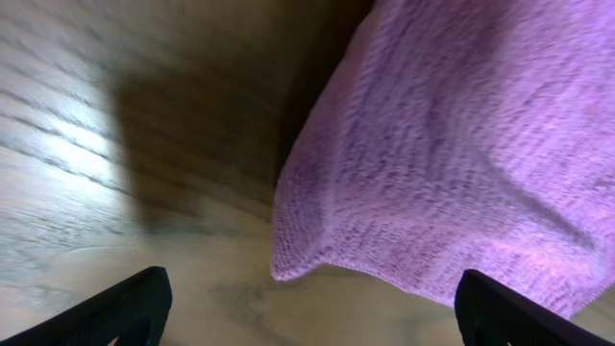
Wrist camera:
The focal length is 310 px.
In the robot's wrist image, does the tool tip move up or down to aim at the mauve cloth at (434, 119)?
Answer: Up.
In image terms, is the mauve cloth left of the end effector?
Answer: No.
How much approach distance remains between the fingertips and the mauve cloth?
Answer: 5.7 cm.
